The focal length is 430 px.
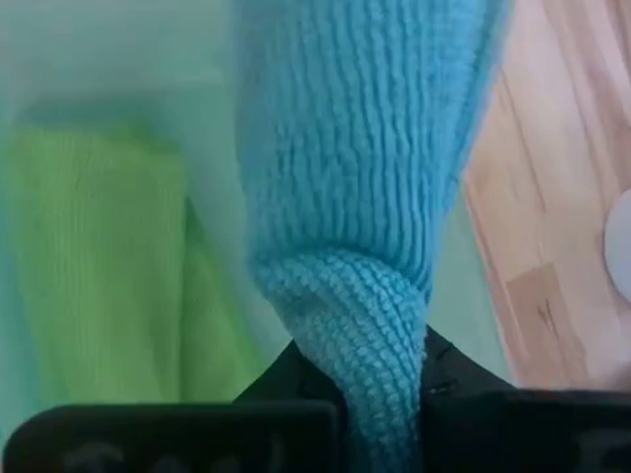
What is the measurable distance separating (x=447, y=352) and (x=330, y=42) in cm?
5.6

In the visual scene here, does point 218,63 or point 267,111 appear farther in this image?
point 218,63

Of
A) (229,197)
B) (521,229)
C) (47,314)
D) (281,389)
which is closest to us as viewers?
(281,389)

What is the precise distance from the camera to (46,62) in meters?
0.195

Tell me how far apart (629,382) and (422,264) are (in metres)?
0.317

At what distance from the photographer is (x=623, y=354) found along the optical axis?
30.2 cm

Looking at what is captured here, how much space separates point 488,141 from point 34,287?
264 millimetres

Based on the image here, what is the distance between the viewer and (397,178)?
74 mm

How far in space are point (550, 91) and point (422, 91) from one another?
0.284 meters

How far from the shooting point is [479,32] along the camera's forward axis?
79 millimetres

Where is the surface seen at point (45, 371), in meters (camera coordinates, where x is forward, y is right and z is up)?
(0.164, -0.107, -0.053)

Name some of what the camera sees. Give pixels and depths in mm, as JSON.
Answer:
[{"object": "lime green towel", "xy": [95, 275], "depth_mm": 166}]

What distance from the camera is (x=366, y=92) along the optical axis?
0.234 feet

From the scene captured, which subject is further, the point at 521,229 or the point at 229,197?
the point at 521,229

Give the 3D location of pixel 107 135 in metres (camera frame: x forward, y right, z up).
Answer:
(0.199, -0.099, 0.048)

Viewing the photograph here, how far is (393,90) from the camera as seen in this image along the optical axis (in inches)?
2.83

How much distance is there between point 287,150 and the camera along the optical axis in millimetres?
76

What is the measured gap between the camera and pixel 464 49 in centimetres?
7.7
